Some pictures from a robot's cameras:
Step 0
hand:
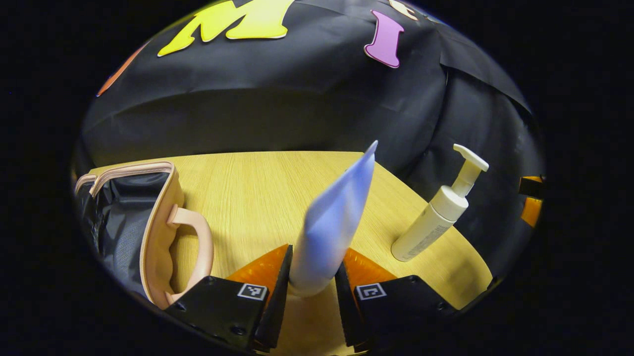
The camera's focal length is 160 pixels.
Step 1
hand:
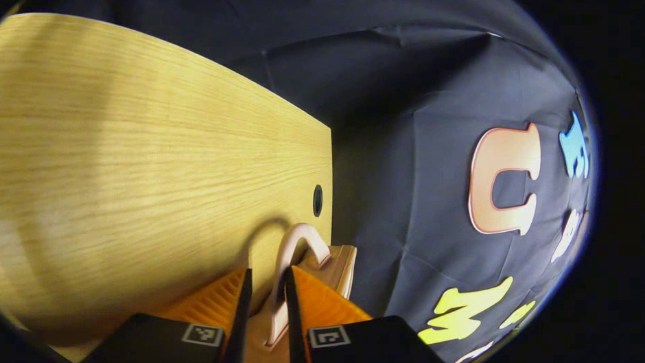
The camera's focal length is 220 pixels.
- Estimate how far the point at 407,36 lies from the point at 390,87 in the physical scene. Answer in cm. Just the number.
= 13.9
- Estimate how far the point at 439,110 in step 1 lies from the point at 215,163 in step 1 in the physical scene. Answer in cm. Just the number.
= 44.2
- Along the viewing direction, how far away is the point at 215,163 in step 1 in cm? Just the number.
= 10.5
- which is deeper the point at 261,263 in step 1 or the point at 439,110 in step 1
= point at 439,110 in step 1
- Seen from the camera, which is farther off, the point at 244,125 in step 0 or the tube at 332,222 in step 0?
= point at 244,125 in step 0
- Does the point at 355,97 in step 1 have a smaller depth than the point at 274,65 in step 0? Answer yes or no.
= no
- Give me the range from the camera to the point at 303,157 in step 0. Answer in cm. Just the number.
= 37.9
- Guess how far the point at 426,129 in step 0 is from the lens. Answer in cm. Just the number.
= 53.1
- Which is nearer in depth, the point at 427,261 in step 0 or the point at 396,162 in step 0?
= point at 427,261 in step 0
